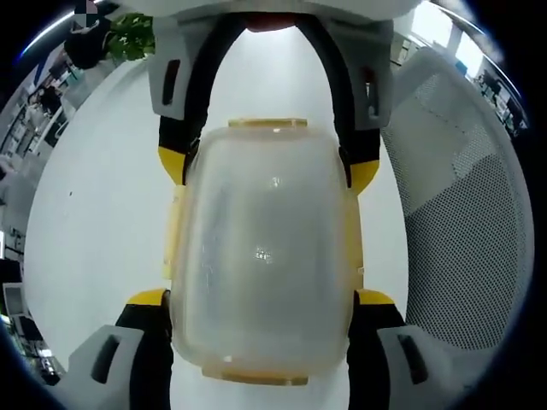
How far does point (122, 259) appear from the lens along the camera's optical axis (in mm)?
168

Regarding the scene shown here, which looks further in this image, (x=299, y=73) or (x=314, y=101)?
(x=299, y=73)

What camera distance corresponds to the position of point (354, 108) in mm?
74

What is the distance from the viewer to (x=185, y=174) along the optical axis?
0.404 ft

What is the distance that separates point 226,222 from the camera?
0.478 feet

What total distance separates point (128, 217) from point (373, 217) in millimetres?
301

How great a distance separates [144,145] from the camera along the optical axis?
231 mm

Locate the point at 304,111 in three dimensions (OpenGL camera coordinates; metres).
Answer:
(0.053, 0.139, -0.234)

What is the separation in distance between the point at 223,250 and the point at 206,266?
0.064 ft

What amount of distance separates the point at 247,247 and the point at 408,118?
11.75 inches

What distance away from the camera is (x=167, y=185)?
20.0cm

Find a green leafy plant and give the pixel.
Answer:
[132,36]

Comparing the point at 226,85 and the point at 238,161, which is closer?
the point at 238,161

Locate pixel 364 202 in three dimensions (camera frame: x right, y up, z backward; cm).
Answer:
(10.7, 0.5, -18.2)

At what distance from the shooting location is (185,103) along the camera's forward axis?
0.08 meters

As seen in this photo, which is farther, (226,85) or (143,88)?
(143,88)

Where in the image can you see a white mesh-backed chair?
[466, 231]

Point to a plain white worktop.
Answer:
(94,213)

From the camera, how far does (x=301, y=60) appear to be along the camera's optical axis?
1.003ft

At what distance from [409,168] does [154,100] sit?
0.31 m
